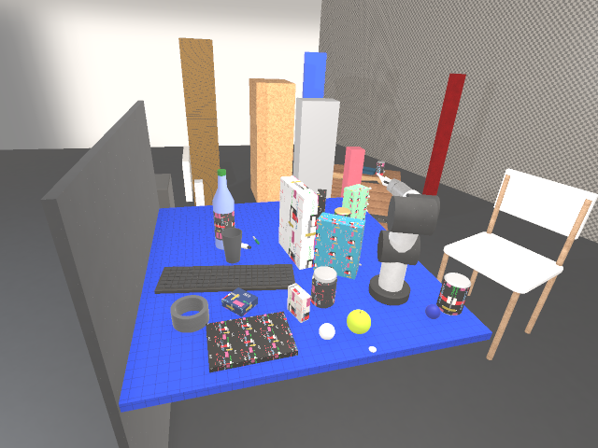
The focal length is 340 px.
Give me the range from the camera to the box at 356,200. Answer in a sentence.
The box at 356,200 has a depth from the camera of 1.496 m.
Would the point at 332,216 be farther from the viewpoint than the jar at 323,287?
yes
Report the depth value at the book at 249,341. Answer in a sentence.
The photo places the book at 249,341 at a depth of 0.879 m.
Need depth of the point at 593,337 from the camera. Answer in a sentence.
Along the camera's viewing axis, the point at 593,337 is 1.949 m out.
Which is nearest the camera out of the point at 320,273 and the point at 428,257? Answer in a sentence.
Weighing the point at 320,273 against the point at 428,257 for camera distance, the nearer is the point at 320,273.
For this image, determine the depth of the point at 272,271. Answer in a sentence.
From where the picture was taken, the point at 272,271 is about 1.163 m away.
